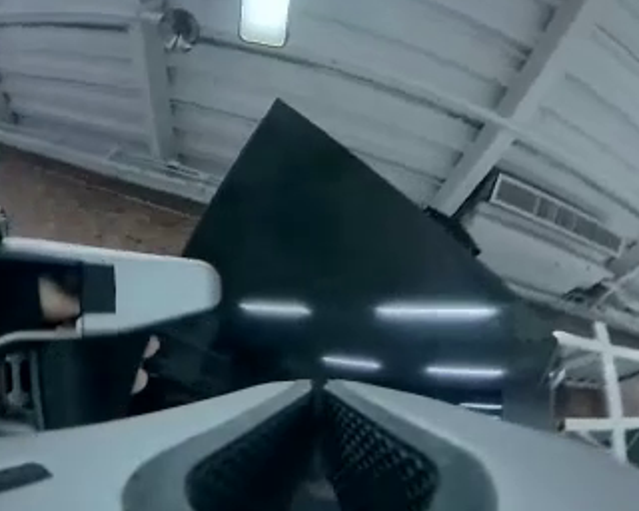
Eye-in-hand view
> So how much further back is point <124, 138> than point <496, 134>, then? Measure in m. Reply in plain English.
Subtracting the depth of point <496, 134> from that of point <124, 138> gives 0.72 m.
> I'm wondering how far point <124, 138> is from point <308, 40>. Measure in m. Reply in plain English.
The estimated distance from point <124, 138> to point <308, 40> is 1.71 m.
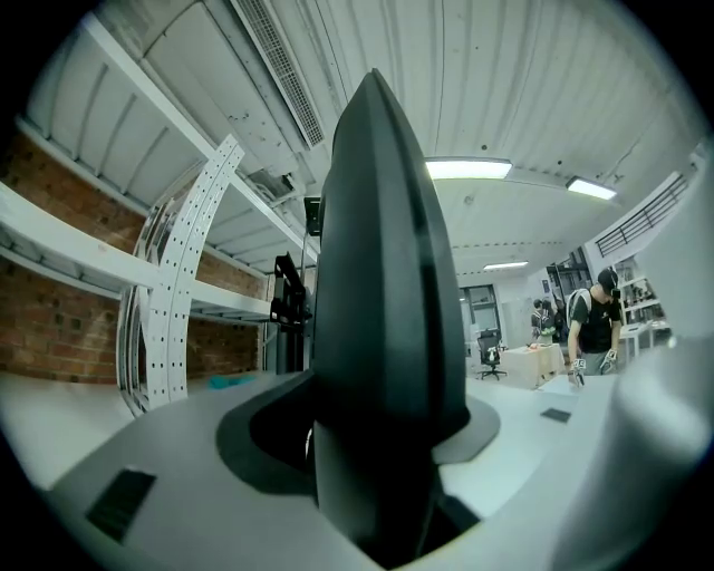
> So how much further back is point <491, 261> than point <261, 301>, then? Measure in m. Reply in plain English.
Subtracting the depth of point <261, 301> from that of point <491, 261> gives 3.00 m.
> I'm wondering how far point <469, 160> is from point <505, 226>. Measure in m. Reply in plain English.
The estimated distance from point <469, 160> to point <505, 226> is 2.24 m.
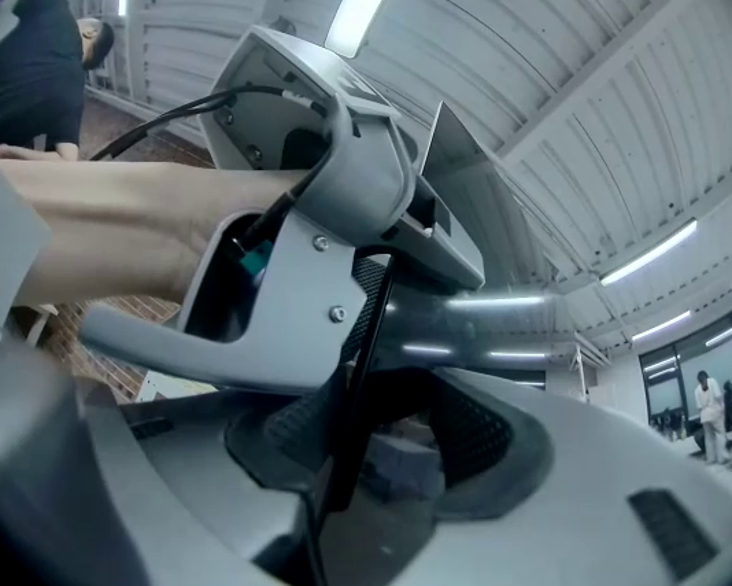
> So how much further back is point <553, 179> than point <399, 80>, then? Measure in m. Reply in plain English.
Subtracting the depth of point <399, 80> from that of point <553, 179> gives 0.17 m.
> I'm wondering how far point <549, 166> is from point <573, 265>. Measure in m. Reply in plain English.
The estimated distance from point <549, 166> to point <573, 265> is 1.40 m.
